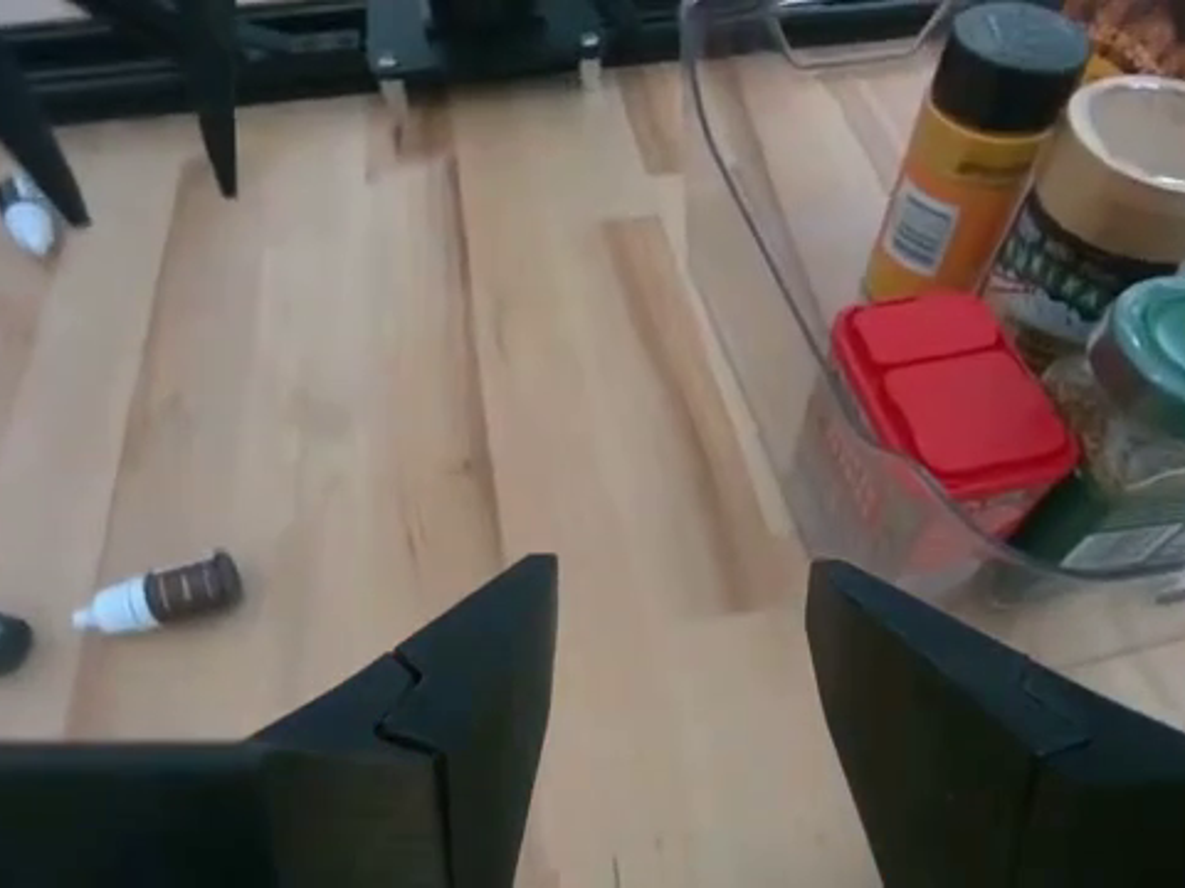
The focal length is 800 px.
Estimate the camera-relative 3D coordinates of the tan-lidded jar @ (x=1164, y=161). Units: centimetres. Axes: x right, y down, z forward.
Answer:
(14.9, -8.0, 21.9)
